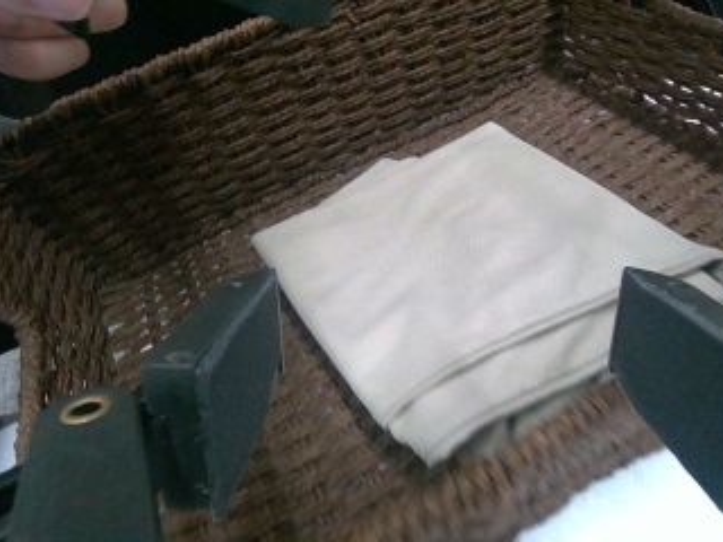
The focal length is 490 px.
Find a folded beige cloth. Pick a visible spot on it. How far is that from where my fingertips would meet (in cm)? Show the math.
Where the fingertips would meet: pixel (440, 299), depth ~ 11.2 cm
Folded beige cloth: pixel (466, 272), depth ~ 23.7 cm
Forward = object depth - fingertip depth = 23.7 - 11.2 = 12.5 cm
Right of the fingertips ~ 2.3 cm
Down from the fingertips ~ -0.6 cm
Straight-line distance = sqrt(forward**2 + right**2 + down**2) = sqrt(12.5**2 + 2.3**2 + (-0.6)**2) = 12.7 cm
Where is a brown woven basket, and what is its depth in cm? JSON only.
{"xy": [263, 102], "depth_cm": 29.1}
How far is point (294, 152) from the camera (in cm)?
32.2
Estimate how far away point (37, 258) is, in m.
0.258
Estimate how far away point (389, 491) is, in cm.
20.9
